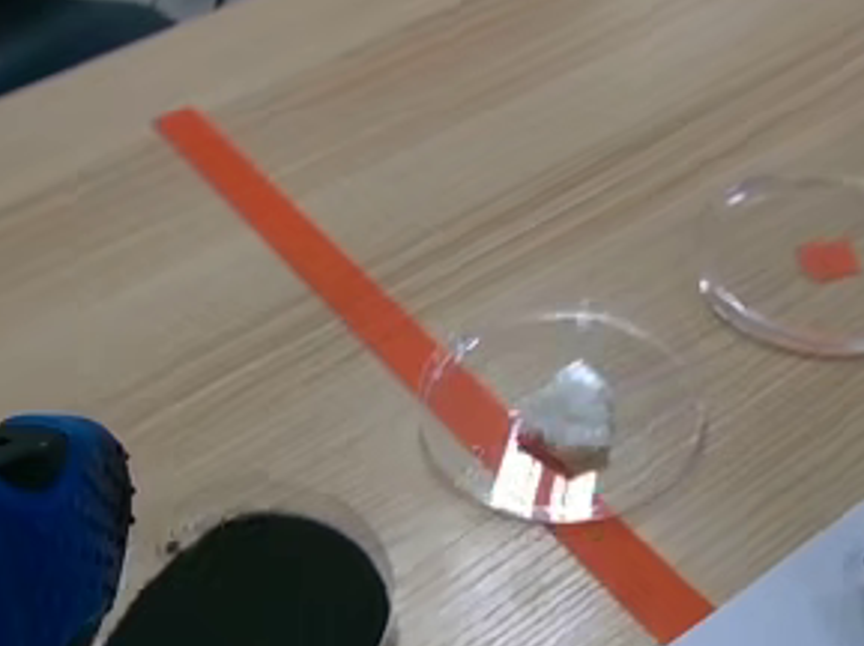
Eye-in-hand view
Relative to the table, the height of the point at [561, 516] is 0.000 m.
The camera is 0.288 m above the table.
